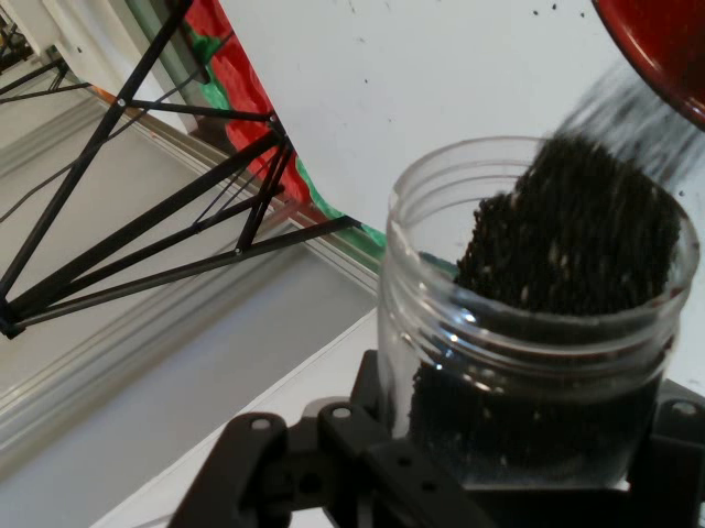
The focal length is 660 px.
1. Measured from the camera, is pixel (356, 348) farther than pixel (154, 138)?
No.
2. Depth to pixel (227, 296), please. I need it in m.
1.13 m.
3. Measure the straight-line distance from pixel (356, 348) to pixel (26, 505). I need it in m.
0.50 m.
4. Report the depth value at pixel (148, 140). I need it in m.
1.98 m.
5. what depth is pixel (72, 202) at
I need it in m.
1.83 m.
